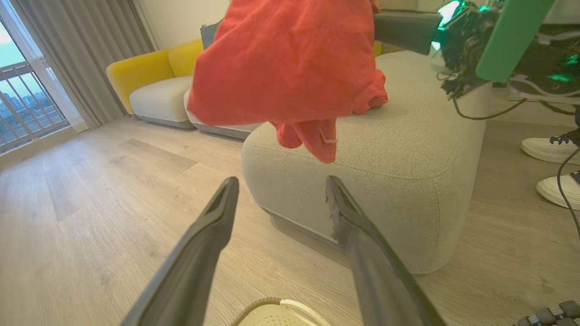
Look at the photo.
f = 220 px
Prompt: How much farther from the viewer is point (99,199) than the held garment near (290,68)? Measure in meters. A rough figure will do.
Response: 1.08 m

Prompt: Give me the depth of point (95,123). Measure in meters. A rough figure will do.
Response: 2.92 m

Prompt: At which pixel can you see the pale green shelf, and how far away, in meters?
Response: This image doesn't seem to have a pale green shelf in it.

